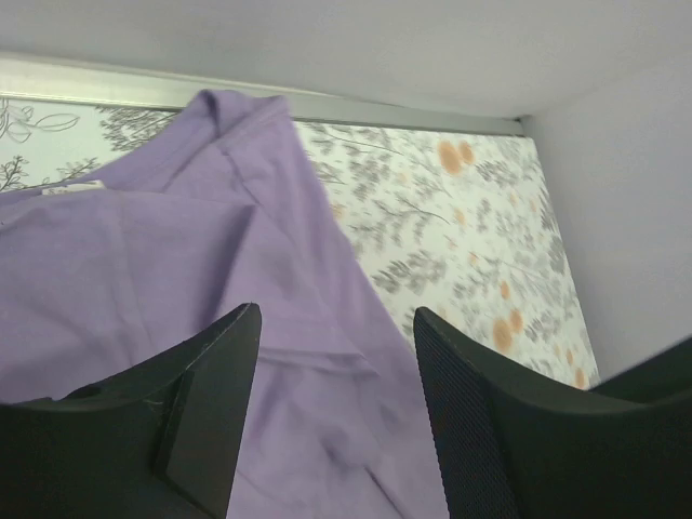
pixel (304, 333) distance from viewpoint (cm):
27.2
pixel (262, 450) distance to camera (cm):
23.6
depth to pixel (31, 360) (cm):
17.3
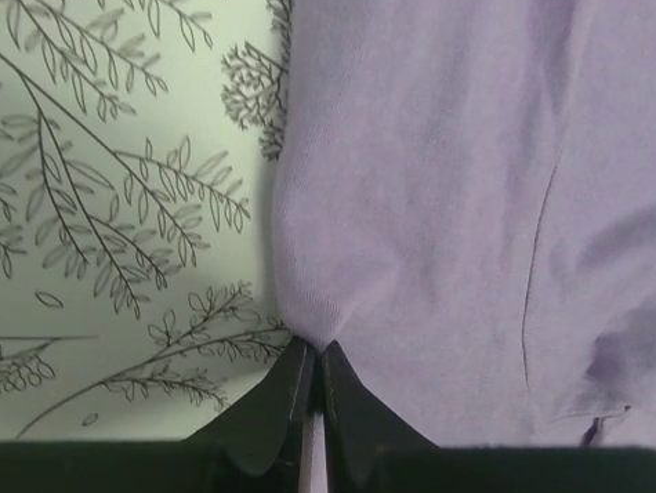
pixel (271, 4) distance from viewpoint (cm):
11.3
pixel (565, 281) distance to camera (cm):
18.5
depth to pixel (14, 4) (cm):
9.3
